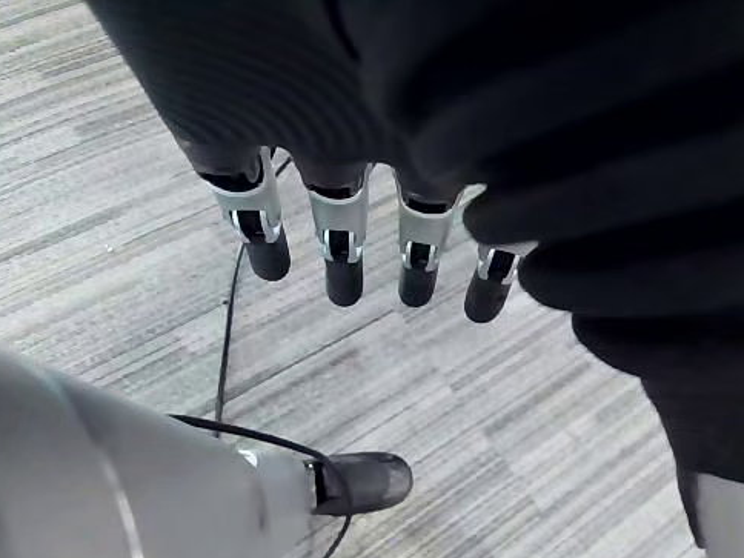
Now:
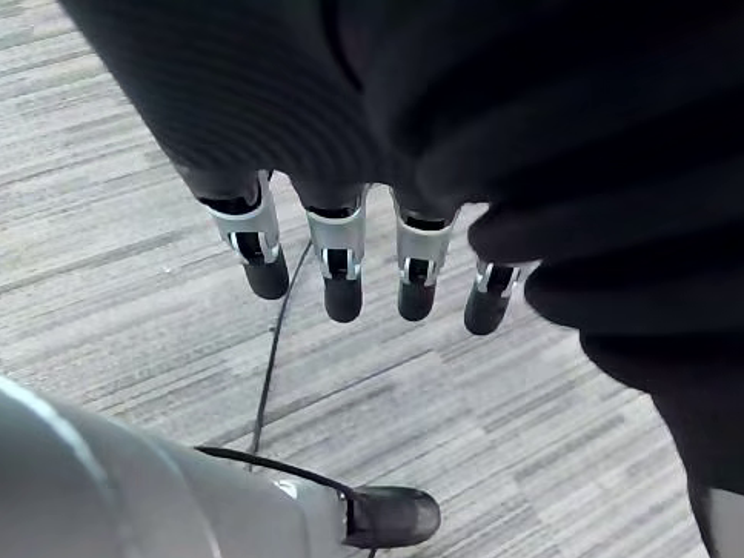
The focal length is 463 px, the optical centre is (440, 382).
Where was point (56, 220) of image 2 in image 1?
out of view
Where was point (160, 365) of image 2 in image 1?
[112, 348]
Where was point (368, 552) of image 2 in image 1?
[342, 520]
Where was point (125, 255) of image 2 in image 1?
[63, 237]
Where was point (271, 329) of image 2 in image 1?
[224, 302]
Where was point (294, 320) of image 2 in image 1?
[247, 291]
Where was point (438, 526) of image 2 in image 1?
[411, 488]
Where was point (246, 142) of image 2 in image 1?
moved
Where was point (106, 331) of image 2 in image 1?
[51, 317]
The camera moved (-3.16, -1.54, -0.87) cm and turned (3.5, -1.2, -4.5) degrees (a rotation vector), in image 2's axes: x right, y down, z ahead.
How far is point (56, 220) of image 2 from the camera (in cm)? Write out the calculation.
Match in image 1: out of view, so can't triangulate
Estimated depth ~ 59.8 cm
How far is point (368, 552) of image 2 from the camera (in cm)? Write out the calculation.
Match in image 1: (342, 520)
Lens distortion: small
Without the rotation = (342, 520) rotated by (-3.5, 1.2, 4.5) degrees = (338, 543)
Parallax in x = 338 - 368 = -30 px
Pixels from centre = 338 - 440 = -102 px
Depth = (focal length * move right - pixels from centre * move ahead) / parallax = (463 * (-3.16) - (-102) * (-0.87)) / (-30) = (-1463.08 - 88.74) / (-30) = -1551.82 / (-30) = 51.7 cm
